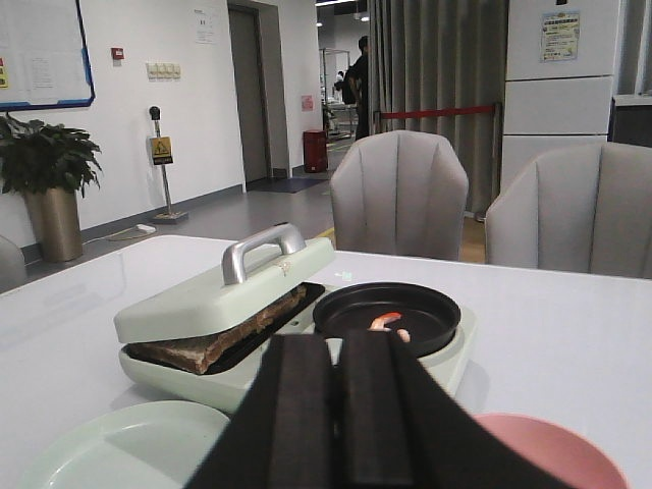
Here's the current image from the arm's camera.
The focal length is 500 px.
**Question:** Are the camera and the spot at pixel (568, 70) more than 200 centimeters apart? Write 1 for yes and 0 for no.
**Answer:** 1

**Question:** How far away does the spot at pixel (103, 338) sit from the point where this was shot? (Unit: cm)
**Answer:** 71.7 centimeters.

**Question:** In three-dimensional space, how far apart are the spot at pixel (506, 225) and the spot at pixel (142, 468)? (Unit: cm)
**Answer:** 104.2 centimeters.

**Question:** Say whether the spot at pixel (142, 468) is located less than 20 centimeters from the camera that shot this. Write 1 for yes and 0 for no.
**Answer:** 0

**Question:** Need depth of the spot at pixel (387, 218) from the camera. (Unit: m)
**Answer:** 1.880 meters.

